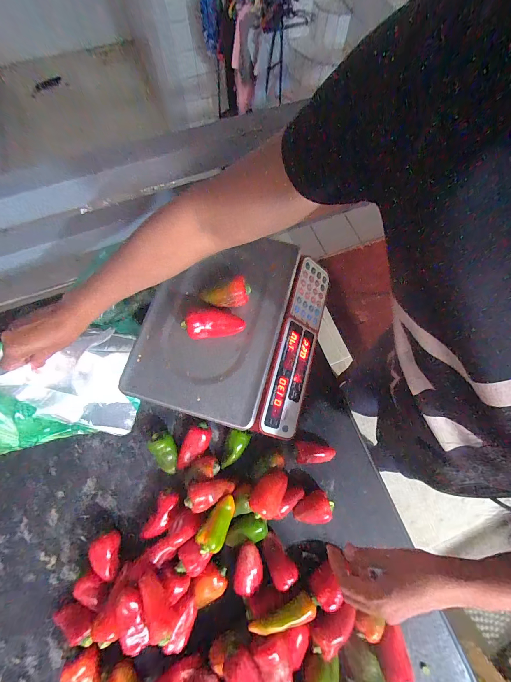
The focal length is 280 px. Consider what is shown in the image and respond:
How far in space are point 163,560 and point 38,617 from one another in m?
0.219

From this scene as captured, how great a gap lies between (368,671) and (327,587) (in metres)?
0.105

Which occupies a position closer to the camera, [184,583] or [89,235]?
[184,583]

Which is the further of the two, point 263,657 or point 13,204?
point 13,204

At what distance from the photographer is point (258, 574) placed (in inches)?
17.05

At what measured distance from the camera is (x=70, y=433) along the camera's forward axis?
1.652 feet

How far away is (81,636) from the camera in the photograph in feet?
1.339

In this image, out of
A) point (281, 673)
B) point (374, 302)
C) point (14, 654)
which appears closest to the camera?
point (281, 673)

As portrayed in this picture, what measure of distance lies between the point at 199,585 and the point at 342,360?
1.084 m

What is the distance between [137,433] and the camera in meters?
0.524

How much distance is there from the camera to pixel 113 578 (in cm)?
43.1

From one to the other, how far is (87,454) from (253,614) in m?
0.383

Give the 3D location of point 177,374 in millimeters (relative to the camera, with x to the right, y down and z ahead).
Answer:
(-129, 56, 462)

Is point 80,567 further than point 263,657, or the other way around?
point 80,567

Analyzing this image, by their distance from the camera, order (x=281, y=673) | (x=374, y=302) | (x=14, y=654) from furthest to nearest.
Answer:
1. (x=374, y=302)
2. (x=14, y=654)
3. (x=281, y=673)

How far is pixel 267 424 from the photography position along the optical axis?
0.466 m

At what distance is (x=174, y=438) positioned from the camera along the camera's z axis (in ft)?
1.705

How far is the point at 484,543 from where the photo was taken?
1023mm

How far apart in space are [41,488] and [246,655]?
0.423 m

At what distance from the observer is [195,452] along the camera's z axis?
19.71 inches

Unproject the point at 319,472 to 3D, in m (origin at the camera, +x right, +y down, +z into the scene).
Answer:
(0.119, 0.243, 0.512)

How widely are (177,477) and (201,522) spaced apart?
0.269 ft

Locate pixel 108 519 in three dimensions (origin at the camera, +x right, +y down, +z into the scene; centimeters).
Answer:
(-25.8, 31.5, 48.9)
